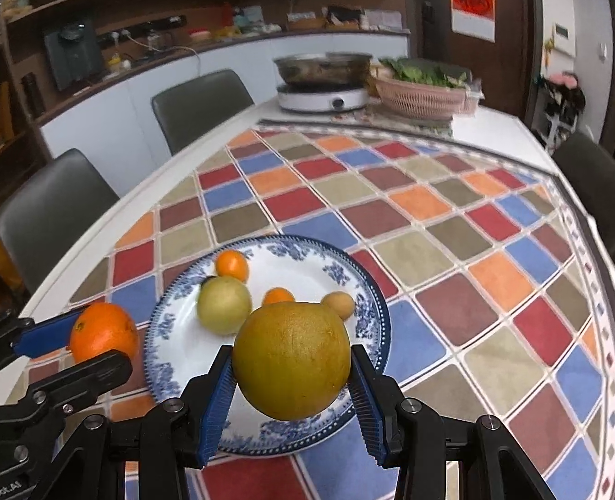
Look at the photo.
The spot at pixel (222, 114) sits 83.3 cm from the camera.
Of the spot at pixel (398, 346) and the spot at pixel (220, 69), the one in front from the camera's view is the spot at pixel (398, 346).
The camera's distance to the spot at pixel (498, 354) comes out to 19.8 cm.
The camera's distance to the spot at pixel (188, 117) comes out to 74.7 cm.
